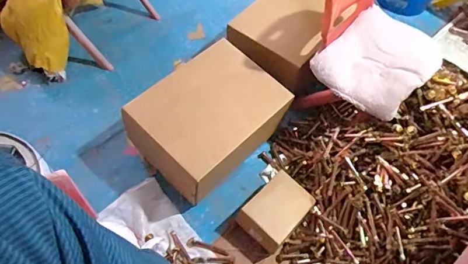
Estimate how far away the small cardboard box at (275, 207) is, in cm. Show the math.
Edge pixels: (298, 183), (251, 236)
Real span ≈ 19.7 cm
Apparent span = √((298 − 251)² + (236 − 183)²) = 71 px
Focal length ≈ 370 px
Distance = focal length × real span / apparent span = 370 × 19.7 / 71 = 102.7 cm
